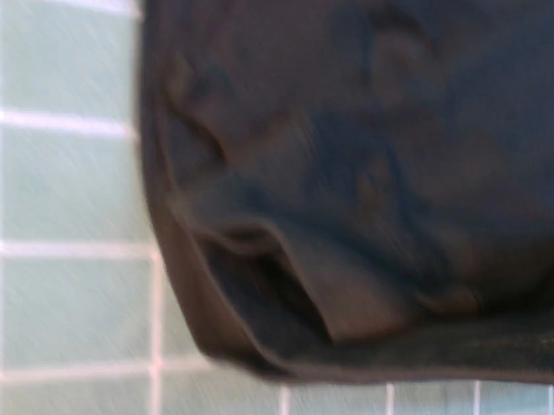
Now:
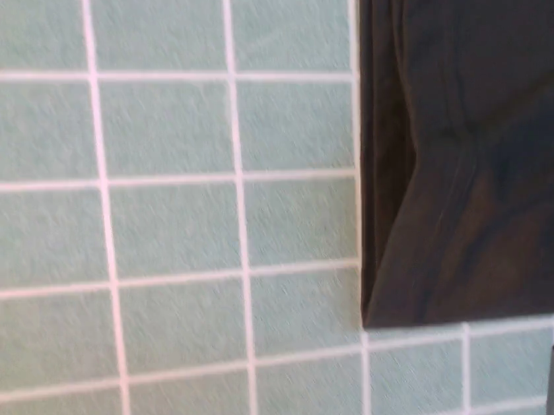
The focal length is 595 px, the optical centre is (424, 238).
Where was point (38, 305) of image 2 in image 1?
out of view
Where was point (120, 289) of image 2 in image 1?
out of view
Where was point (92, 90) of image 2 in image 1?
out of view
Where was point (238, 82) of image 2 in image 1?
out of view
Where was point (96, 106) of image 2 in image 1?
out of view
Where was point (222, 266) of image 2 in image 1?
out of view
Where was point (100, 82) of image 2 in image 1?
out of view
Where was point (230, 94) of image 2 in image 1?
out of view
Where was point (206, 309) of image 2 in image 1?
out of view
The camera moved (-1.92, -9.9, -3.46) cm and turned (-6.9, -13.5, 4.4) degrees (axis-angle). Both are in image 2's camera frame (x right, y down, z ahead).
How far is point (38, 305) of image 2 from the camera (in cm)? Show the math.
In image 1: out of view, so can't triangulate
Depth by eye ≈ 21.9 cm
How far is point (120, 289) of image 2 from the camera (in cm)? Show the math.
In image 1: out of view, so can't triangulate
Depth by eye ≈ 22.7 cm
